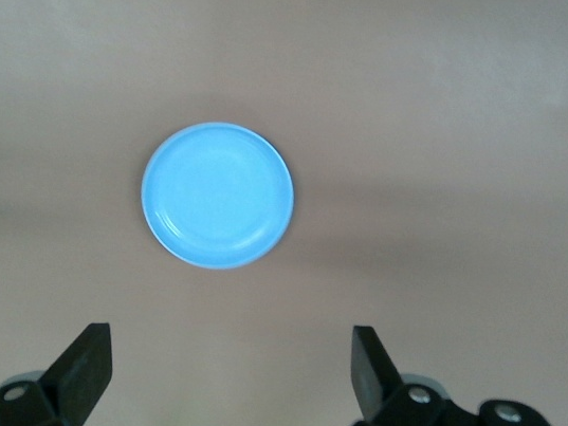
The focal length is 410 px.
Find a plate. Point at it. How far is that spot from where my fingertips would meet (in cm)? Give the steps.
Where the fingertips would meet: pixel (235, 334), depth ≈ 16.4 cm
Plate: pixel (216, 191), depth ≈ 56.0 cm
Forward = object depth - fingertip depth = 56.0 - 16.4 = 39.6 cm
Right of the fingertips ≈ -5.3 cm
Down from the fingertips ≈ -5.1 cm
Total distance = √(forward² + right² + down²) = √(39.6² + (-5.3)² + (-5.1)²) = 40.3 cm
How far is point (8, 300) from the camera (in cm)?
58.6
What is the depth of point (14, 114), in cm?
53.0
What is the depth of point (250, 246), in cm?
57.1
